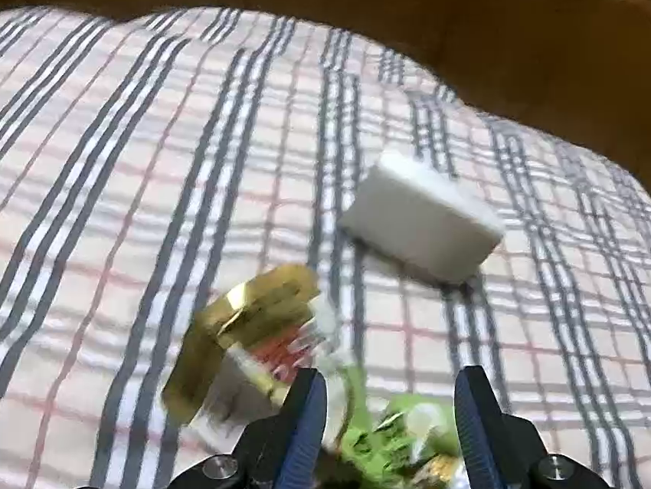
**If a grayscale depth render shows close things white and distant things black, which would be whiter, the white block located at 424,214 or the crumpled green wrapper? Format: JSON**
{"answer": "the crumpled green wrapper"}

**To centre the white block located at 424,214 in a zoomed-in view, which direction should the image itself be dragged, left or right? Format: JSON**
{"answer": "left"}

